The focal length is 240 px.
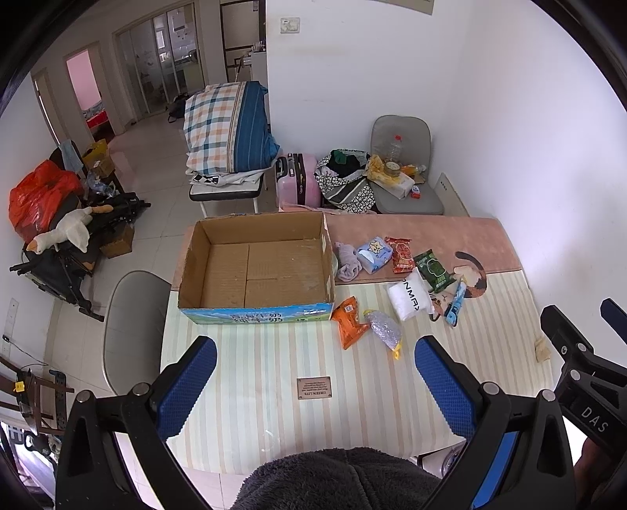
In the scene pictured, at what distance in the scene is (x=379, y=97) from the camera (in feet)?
3.370

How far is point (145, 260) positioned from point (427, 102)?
212.5cm

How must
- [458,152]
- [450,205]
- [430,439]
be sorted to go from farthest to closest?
[450,205] → [458,152] → [430,439]

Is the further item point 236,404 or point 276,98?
point 276,98

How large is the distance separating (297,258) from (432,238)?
0.440m

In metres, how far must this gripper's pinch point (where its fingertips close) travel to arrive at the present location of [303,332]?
0.436

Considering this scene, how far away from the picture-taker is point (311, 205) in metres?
1.303

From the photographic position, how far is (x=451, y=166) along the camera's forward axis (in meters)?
1.095

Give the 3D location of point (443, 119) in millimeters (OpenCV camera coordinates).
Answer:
(741, -848, 1054)

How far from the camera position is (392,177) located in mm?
1194

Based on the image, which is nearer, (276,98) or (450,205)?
(276,98)

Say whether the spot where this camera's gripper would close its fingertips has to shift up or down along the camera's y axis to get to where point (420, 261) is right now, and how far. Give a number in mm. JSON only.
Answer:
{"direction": "up", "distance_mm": 48}

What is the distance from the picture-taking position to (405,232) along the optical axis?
719 millimetres

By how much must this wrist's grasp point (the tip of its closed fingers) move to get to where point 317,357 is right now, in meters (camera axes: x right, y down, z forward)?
(0.006, 0.172, 0.389)

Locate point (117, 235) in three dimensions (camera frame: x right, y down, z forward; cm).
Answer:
(-156.9, -24.2, 142.5)

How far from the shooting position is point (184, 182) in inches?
75.06

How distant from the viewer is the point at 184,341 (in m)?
0.516

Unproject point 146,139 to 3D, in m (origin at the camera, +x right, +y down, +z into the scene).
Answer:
(-2.440, -1.828, 2.480)

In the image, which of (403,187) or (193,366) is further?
(403,187)

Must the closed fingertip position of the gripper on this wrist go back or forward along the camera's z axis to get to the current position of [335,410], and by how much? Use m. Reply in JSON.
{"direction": "forward", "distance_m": 0.327}

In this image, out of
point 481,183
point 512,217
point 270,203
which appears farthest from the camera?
point 270,203

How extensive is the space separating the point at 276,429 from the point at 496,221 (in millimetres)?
1065

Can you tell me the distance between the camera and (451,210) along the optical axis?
114.7 cm

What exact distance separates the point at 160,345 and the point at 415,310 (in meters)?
0.675

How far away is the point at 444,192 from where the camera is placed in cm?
119.4

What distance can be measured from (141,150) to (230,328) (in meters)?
3.244

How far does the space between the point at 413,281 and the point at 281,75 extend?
112.6 centimetres
